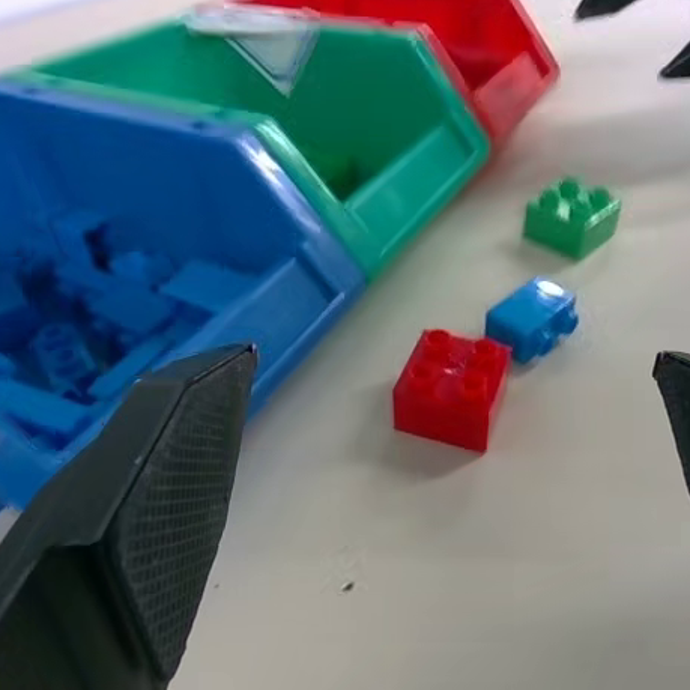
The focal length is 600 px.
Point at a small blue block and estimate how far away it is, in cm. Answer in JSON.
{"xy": [534, 317], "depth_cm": 21.8}
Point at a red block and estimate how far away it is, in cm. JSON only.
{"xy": [448, 390], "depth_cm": 18.7}
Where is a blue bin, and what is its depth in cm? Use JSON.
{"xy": [118, 239], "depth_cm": 24.5}
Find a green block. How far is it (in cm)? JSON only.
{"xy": [571, 217], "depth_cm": 26.8}
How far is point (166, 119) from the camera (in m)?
0.20
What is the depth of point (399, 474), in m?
0.19
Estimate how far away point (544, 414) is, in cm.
20.3
